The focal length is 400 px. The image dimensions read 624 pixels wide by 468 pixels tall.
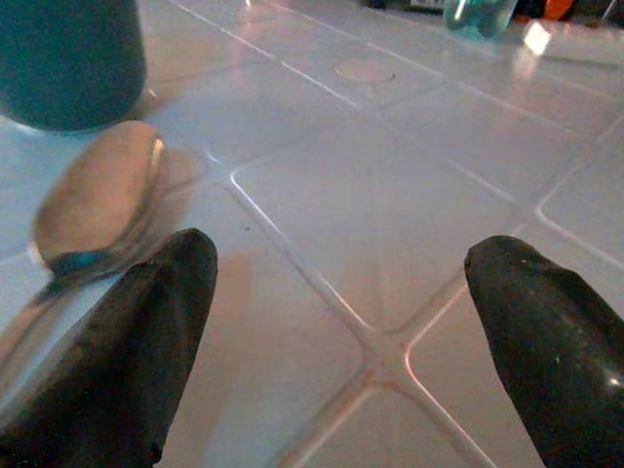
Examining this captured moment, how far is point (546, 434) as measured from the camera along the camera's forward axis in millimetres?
70

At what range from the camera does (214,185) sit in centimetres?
16.6

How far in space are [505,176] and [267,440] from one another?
0.164 metres

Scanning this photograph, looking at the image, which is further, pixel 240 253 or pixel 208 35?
pixel 208 35

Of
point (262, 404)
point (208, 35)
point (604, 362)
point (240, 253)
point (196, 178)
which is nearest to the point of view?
point (604, 362)

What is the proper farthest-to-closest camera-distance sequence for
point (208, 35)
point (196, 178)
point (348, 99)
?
point (208, 35) → point (348, 99) → point (196, 178)

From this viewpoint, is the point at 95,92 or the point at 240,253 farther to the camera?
the point at 95,92

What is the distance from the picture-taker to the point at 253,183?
0.171 m

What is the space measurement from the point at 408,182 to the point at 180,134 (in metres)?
0.114

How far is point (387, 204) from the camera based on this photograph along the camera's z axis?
0.168m

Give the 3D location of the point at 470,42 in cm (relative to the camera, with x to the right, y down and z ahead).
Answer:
(15.3, -18.0, 38.2)

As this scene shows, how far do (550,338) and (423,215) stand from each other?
98 mm

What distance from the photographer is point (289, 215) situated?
0.156 meters

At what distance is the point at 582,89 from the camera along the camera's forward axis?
30.1 cm

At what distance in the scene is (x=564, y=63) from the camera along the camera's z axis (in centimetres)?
34.9

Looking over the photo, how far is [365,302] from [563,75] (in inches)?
12.29

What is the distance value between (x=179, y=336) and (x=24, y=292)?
7.1 cm

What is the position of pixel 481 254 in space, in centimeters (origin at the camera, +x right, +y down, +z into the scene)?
(4.1, 0.6, 9.6)

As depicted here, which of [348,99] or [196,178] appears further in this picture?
[348,99]

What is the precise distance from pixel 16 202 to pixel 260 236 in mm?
90

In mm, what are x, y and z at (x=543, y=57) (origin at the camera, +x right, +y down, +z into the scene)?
(212, -157, 360)

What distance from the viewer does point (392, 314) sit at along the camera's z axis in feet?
0.406

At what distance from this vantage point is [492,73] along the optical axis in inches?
12.39
